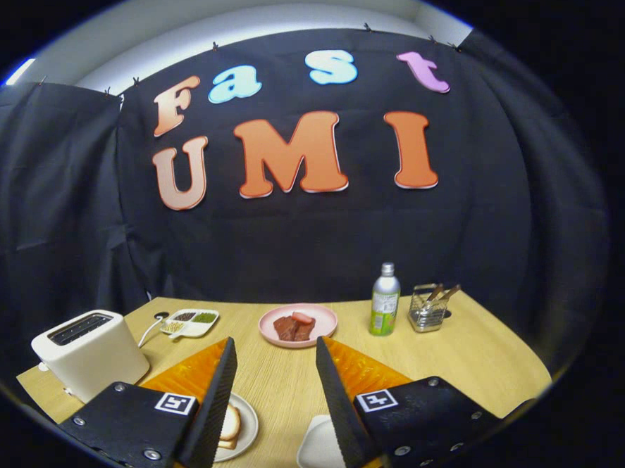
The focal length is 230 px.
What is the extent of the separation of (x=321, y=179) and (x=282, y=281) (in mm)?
439

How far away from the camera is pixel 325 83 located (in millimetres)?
678

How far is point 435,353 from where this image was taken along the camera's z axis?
369 millimetres

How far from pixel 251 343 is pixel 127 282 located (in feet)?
2.90

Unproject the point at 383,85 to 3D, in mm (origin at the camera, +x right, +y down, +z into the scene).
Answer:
(292, -628, 654)

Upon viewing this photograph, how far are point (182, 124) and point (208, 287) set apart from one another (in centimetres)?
85.7

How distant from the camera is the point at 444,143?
664mm

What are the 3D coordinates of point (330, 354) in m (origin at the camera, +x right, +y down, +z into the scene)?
(0.013, 0.078, 0.115)

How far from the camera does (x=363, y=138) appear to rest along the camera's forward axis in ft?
2.30

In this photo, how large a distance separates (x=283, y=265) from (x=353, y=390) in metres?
0.76

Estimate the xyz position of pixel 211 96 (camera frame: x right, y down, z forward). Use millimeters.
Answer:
(-392, -689, 747)

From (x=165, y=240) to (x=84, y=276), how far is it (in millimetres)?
492

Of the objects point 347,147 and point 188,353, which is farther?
point 347,147

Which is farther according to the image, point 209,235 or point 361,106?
point 209,235

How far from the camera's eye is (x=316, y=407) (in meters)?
0.27

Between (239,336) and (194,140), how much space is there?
85.4 cm

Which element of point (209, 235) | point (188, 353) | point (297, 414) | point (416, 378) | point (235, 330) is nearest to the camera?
point (297, 414)

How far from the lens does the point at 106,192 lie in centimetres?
82.5

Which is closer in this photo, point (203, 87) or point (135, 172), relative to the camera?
point (203, 87)

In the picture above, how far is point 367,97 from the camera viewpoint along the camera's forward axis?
670 millimetres

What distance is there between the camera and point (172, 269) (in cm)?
95.1

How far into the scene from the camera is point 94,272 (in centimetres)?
72.4

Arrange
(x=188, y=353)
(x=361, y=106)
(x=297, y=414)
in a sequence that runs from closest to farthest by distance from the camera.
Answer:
(x=297, y=414), (x=188, y=353), (x=361, y=106)
